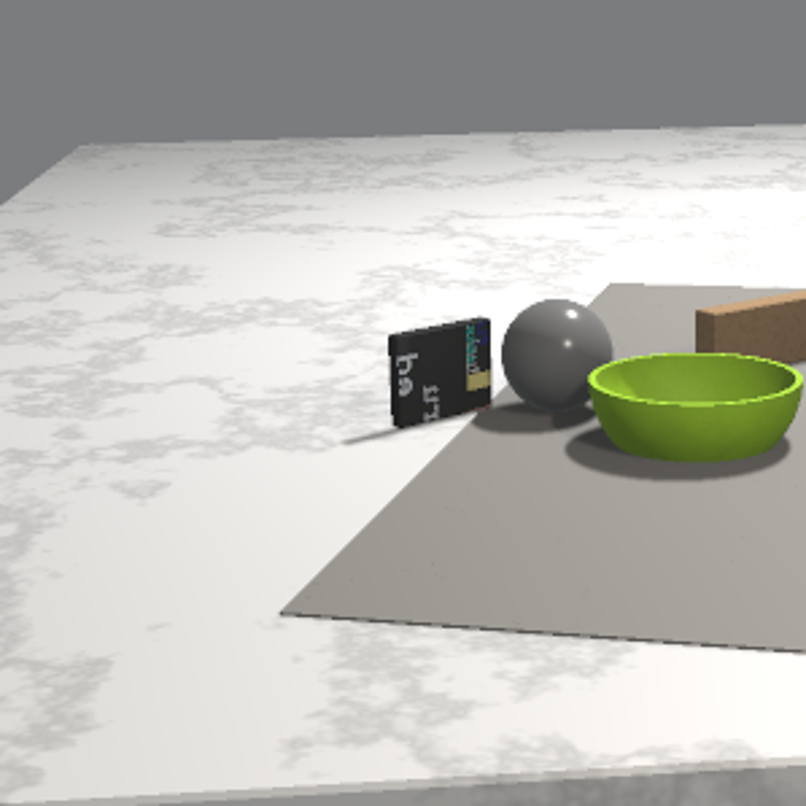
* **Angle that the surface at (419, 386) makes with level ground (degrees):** 90 deg
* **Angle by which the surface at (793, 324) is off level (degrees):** 90 deg
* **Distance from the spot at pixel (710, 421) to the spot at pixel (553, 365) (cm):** 10.5 cm
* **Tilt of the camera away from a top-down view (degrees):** 75 deg
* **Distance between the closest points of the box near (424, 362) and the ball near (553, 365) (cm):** 0.6 cm
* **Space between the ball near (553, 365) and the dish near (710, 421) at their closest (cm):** 0.7 cm
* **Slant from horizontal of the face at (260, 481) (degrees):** 0 deg
